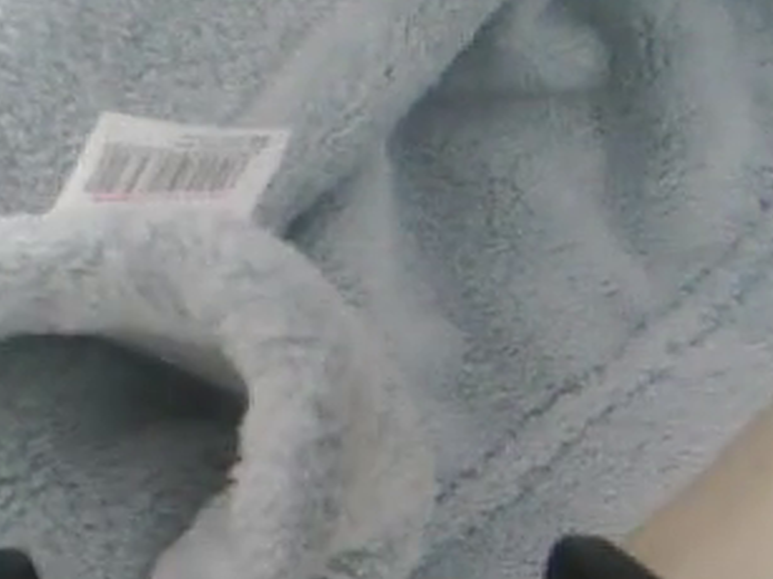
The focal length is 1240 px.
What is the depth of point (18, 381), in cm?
15.3
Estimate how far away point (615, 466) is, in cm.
19.8
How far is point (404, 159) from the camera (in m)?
0.213
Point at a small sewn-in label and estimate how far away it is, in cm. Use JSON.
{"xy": [137, 162], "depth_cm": 19.3}
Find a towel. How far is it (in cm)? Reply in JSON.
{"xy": [625, 86], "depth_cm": 21.8}
